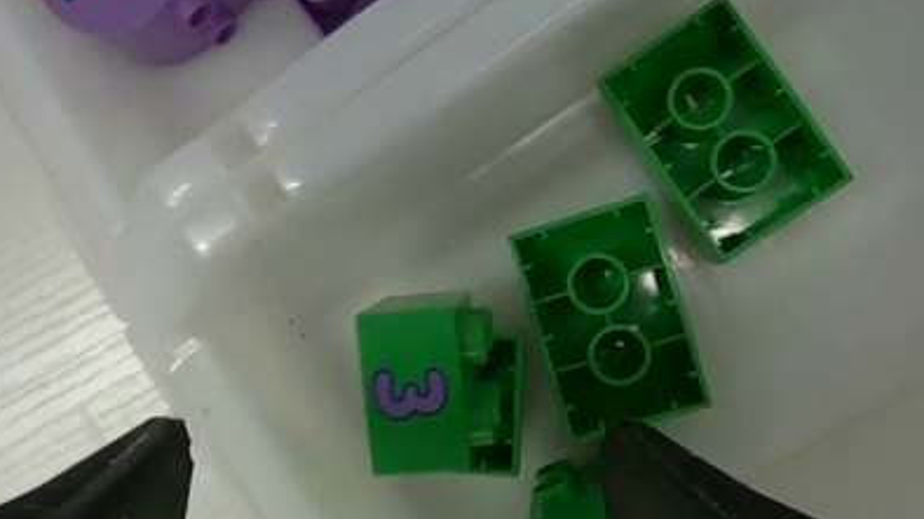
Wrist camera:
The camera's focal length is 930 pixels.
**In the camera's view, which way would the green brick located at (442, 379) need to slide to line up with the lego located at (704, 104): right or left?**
right

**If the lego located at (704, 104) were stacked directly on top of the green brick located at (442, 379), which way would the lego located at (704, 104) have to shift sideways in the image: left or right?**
left

